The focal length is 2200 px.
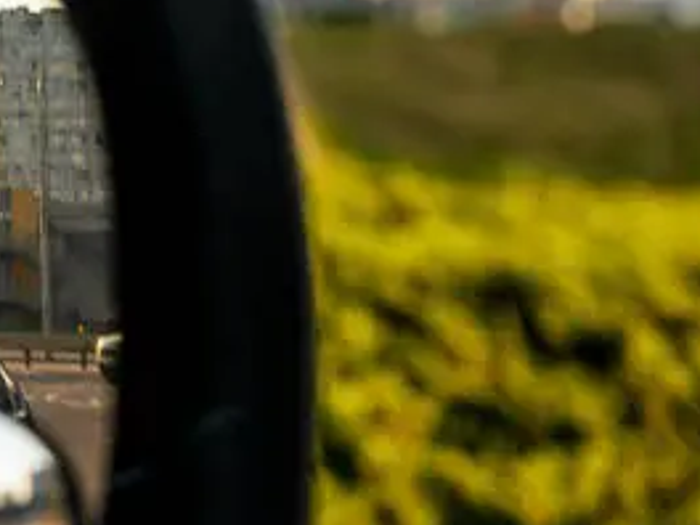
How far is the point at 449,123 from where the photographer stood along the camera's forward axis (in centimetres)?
1119

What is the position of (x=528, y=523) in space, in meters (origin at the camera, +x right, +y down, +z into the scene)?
(0.57, 0.84, 7.04)

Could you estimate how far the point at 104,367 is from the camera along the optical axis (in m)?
1.65

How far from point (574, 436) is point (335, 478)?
89 centimetres

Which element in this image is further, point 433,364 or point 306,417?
point 433,364

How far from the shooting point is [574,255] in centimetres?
734

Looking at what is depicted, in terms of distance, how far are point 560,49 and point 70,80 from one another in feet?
33.1

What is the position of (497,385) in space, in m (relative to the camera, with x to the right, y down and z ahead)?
(0.49, 0.41, 7.27)

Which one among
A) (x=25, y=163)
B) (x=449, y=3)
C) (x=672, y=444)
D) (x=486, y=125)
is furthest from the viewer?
(x=449, y=3)

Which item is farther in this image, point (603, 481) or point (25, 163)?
point (603, 481)

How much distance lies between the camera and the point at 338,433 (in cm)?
755

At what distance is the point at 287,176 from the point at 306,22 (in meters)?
11.1

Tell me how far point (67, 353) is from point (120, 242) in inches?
5.6

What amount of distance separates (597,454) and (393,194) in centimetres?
174

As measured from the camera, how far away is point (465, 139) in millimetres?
11063

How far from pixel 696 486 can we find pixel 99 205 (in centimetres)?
528

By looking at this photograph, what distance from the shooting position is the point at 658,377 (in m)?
6.92

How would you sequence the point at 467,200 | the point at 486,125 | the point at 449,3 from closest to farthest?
the point at 467,200 < the point at 486,125 < the point at 449,3

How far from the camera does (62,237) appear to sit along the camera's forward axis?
1620 mm

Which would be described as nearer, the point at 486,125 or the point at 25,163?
the point at 25,163

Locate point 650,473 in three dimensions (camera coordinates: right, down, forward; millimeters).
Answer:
(928, 651, 6812)

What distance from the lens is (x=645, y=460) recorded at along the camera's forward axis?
22.5 feet

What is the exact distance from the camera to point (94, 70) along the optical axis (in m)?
1.72
